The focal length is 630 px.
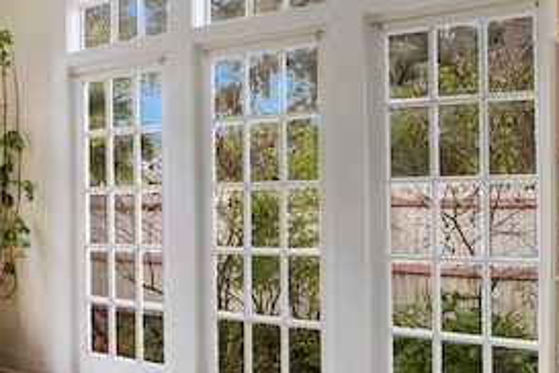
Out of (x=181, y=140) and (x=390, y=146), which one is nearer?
(x=390, y=146)

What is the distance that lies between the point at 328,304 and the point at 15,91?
8.91 feet

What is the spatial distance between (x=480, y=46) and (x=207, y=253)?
1.76 metres

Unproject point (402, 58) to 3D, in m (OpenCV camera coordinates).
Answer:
(0.57, -0.59, 2.95)

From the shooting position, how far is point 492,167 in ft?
8.86

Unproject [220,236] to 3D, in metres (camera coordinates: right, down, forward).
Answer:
(-0.33, 0.28, 3.47)

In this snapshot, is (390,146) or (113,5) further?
(113,5)

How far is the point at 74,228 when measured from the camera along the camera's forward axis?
4.01 meters

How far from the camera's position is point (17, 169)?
4301mm

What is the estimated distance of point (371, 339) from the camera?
2898 millimetres

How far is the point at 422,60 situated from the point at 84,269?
247 centimetres

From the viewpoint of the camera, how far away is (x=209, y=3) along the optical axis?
3531mm

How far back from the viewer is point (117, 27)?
12.8 feet

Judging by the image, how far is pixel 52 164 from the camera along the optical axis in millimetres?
4103

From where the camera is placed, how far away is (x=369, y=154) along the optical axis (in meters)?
2.94

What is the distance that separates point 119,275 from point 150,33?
1464 mm

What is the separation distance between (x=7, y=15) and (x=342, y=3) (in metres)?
2.61

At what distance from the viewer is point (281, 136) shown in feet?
10.6

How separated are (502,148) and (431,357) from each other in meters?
0.99

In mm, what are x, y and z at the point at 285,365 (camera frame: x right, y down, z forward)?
(34, 930, 3188)

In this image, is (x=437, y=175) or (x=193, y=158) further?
(x=193, y=158)
